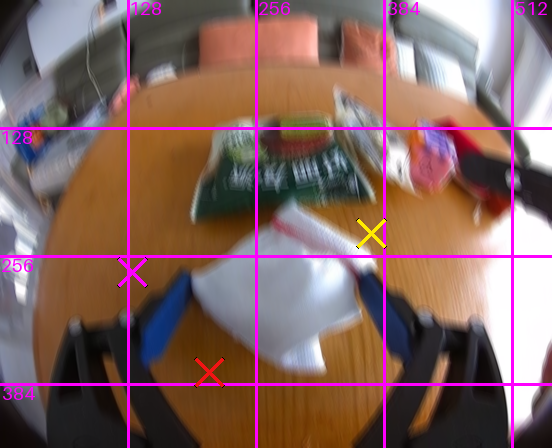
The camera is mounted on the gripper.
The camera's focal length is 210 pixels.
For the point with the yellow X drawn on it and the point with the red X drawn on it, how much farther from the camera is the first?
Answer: From the viewpoint, the point with the yellow X drawn on it is farther than the point with the red X drawn on it by approximately 1.6 in.
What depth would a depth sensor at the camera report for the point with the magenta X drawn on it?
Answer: The range from the camera to the point with the magenta X drawn on it is 4.7 in.
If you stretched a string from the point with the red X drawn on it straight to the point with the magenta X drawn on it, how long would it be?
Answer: The direct distance between the point with the red X drawn on it and the point with the magenta X drawn on it works out to 3.3 in.
